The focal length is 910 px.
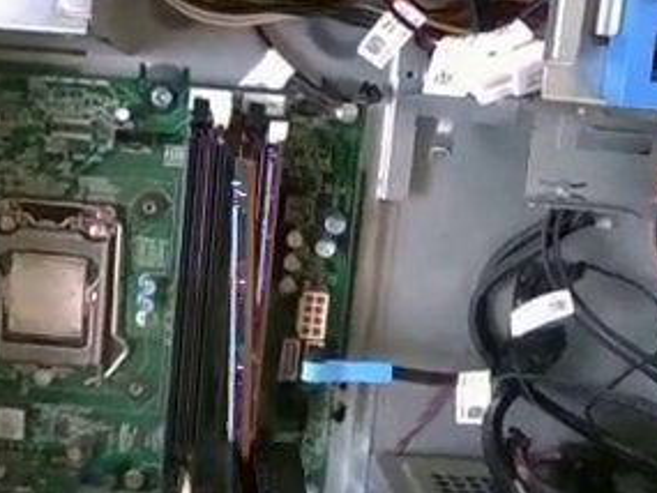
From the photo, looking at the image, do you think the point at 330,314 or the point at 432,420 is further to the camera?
the point at 432,420

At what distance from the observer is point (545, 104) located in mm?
234

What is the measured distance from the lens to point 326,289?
0.365 m

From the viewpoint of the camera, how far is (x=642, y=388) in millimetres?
412

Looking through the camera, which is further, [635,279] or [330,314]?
[635,279]

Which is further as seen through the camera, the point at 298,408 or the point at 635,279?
the point at 635,279

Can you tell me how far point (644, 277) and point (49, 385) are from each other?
251 mm

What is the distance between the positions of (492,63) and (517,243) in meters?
0.152

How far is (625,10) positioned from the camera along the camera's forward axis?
21.4 centimetres

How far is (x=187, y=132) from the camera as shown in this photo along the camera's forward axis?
1.140 feet

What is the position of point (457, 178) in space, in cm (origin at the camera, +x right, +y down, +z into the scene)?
(5.2, -2.8, 38.8)

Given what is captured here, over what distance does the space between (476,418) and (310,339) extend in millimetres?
69

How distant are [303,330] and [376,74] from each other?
0.105 m

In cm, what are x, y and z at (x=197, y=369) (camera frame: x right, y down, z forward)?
(-5.3, 4.9, 36.3)

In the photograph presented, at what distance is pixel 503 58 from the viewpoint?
0.245 meters

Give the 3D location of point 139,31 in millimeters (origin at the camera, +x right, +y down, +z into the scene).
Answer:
(-74, -85, 350)

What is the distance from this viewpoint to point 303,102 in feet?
1.158

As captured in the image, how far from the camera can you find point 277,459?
6.18 inches

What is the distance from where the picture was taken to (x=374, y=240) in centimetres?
38.6

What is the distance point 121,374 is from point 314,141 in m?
0.122

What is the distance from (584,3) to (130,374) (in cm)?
23.1
